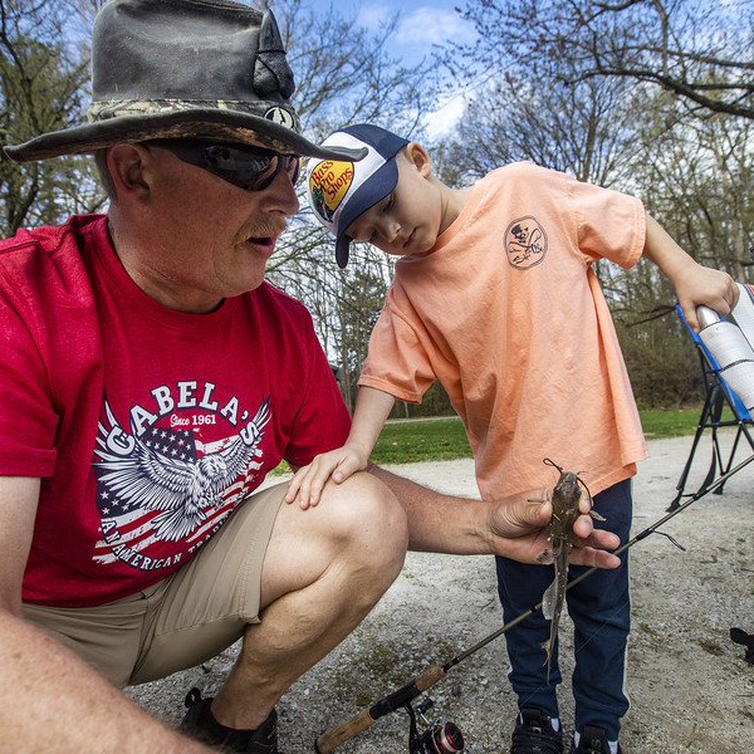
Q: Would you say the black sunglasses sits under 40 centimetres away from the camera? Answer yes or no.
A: no
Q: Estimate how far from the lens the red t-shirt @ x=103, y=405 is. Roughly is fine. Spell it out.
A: sixty-eight centimetres
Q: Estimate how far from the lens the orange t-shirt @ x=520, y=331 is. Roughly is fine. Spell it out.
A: ninety-five centimetres
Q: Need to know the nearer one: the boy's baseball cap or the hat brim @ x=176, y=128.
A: the hat brim
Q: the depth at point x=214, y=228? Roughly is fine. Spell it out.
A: seventy centimetres
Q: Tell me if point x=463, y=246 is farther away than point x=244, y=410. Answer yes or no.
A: yes
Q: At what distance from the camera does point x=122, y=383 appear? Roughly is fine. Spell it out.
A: sixty-nine centimetres
